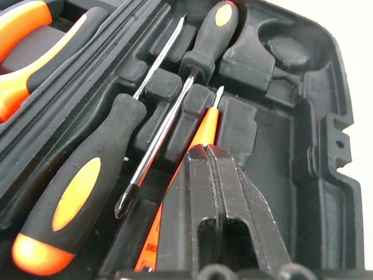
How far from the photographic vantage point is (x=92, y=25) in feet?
0.45

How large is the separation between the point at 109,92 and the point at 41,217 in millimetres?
67

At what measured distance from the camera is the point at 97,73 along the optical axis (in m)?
0.12

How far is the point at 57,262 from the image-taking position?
8.2 centimetres

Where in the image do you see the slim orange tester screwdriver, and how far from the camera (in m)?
(203, 132), 0.118 m

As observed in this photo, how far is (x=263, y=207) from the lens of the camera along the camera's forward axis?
0.204 ft

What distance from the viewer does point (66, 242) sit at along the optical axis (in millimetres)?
83

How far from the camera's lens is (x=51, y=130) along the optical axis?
9.8 centimetres

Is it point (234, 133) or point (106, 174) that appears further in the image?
point (234, 133)

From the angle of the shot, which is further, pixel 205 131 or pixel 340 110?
pixel 340 110

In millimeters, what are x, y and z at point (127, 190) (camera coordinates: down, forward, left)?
(21, 97, 25)

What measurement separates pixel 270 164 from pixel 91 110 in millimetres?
102

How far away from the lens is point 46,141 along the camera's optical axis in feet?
0.31

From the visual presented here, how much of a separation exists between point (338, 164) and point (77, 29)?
16.4 centimetres

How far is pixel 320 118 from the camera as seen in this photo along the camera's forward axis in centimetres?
13.7

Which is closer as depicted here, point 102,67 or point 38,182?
point 38,182

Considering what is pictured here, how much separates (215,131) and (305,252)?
0.232 ft

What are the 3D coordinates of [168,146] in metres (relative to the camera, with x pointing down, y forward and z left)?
(0.003, 0.115, 0.009)
